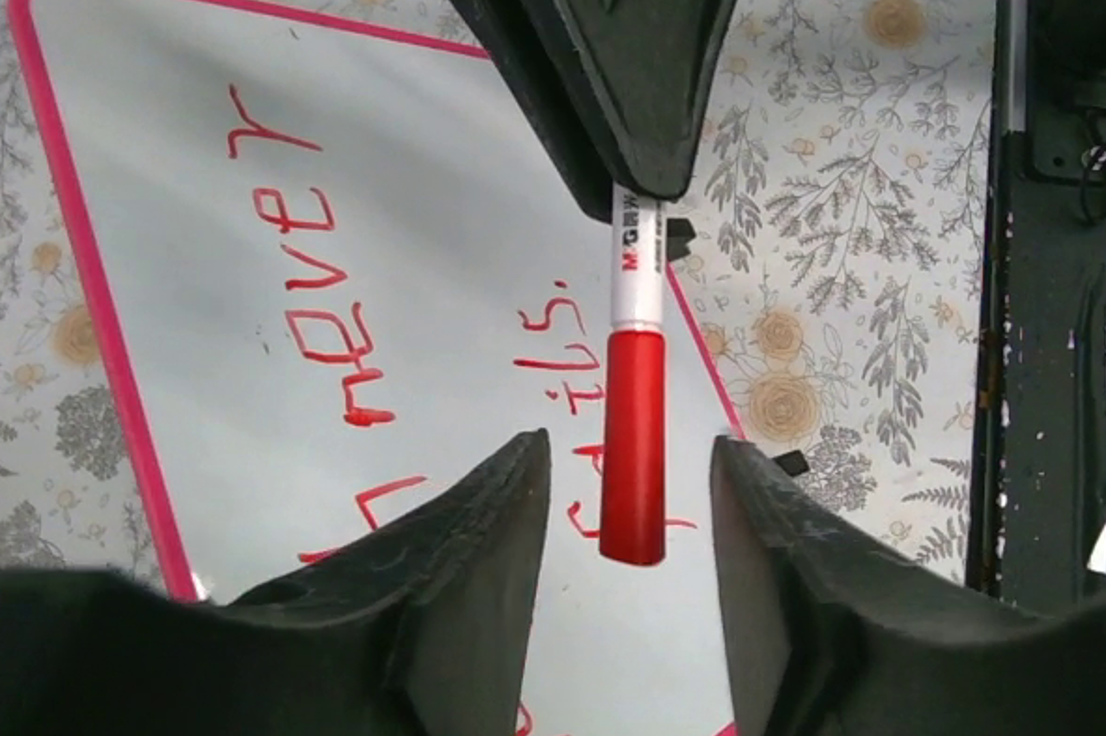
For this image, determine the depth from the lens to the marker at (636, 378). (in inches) 5.7 in from the camera.
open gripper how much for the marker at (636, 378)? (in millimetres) 11 mm, roughly.
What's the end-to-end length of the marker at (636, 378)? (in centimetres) Looks like 6.7 cm.
